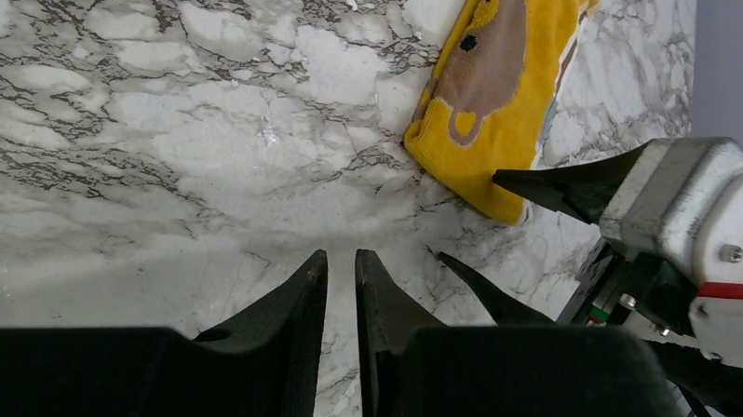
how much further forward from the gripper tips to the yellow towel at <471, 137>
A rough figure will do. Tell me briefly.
Something like 14 cm.
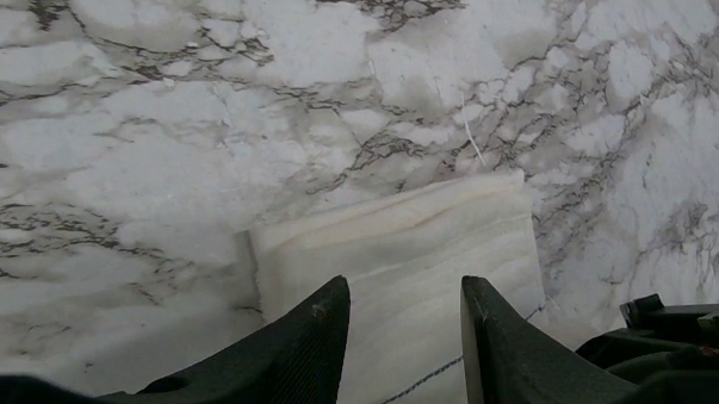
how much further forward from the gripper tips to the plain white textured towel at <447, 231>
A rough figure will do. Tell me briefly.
Something like 7 cm.
